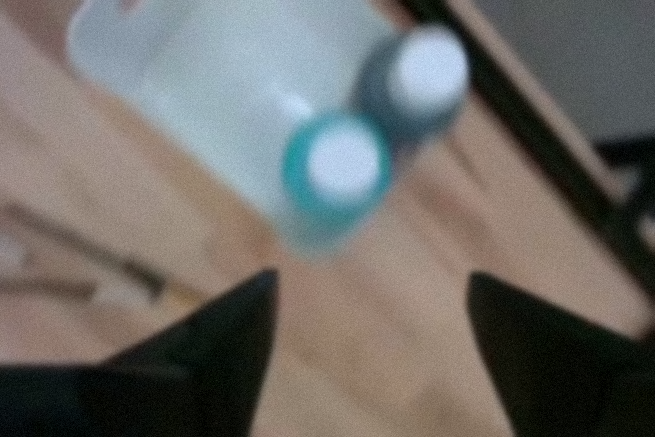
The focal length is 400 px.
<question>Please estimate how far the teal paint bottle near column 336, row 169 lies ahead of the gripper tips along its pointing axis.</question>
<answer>2.1 inches.</answer>
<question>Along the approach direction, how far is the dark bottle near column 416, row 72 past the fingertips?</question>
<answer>2.6 inches.</answer>
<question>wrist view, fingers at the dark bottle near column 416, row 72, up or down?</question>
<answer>Up.</answer>
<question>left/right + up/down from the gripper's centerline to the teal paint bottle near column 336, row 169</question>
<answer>Left by 0.4 inches, then up by 0.8 inches.</answer>
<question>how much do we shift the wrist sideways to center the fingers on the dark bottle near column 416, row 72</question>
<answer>Right by 0.8 inches.</answer>
